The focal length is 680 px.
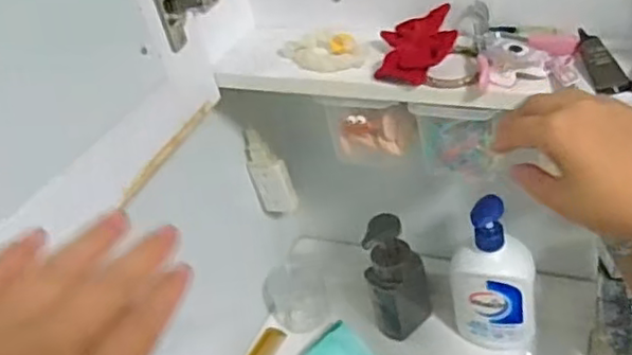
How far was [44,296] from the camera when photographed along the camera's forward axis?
0.264m

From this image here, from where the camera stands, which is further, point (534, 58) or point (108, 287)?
point (534, 58)

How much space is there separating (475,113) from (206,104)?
23.9cm

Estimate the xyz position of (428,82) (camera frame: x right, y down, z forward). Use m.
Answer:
(0.091, -0.076, 0.538)

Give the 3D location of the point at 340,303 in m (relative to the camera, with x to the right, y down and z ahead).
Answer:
(0.031, 0.150, 0.821)

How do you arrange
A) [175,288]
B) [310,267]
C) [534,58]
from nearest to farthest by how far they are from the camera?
[175,288] → [534,58] → [310,267]

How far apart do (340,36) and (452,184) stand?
22.6cm

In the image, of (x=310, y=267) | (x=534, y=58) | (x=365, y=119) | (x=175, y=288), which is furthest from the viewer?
(x=310, y=267)

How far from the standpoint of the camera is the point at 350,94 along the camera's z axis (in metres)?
0.581

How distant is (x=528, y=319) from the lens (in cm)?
70.6

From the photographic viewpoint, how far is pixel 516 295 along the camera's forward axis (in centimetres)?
68.2

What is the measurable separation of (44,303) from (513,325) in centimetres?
55.6

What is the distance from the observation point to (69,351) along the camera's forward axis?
0.822 ft

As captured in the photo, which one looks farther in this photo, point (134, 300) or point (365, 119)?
point (365, 119)

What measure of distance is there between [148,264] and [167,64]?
29.7 centimetres

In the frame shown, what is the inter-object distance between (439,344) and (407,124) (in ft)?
1.024

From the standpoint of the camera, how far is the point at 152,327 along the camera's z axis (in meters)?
0.280

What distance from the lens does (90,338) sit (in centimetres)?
25.8

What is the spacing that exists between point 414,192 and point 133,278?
0.498 meters

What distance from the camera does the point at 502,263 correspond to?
663 millimetres

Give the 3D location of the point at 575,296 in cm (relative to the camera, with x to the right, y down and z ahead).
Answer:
(29.3, 13.5, 73.7)

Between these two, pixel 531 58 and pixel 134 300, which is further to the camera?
pixel 531 58

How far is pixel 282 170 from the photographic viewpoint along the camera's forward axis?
75.4 centimetres
